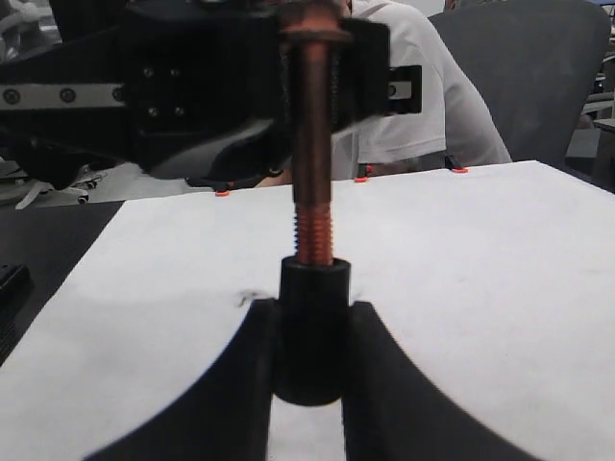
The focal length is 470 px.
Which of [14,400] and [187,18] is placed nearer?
[187,18]

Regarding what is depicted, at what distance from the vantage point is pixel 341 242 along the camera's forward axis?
475 mm

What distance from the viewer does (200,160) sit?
0.15 metres

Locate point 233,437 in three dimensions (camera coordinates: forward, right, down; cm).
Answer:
(6.3, -1.0, 3.1)

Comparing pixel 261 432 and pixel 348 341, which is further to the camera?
pixel 348 341

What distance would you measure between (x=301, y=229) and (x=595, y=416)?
0.23 m

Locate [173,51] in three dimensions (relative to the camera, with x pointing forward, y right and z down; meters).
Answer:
(0.122, -0.035, -0.041)

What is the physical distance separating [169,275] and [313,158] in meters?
0.36

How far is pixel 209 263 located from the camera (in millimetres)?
446

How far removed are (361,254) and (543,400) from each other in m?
0.21

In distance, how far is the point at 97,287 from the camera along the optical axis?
1.353 feet

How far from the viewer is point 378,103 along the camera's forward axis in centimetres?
10.8

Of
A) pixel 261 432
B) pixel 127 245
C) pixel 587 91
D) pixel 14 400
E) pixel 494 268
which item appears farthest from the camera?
pixel 587 91

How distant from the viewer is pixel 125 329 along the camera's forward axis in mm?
348

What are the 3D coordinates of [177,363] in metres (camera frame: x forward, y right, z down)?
(0.309, -0.087, 0.102)

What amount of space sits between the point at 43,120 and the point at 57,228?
46.2cm

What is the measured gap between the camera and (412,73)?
0.19 meters

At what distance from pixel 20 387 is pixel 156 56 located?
263 mm

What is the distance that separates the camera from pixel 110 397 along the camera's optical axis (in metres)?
0.28

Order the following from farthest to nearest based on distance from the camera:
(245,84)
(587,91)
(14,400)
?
(587,91) > (14,400) > (245,84)

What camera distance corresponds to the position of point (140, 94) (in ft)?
0.45

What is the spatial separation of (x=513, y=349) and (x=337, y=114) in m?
0.26

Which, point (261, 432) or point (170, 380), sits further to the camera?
point (170, 380)
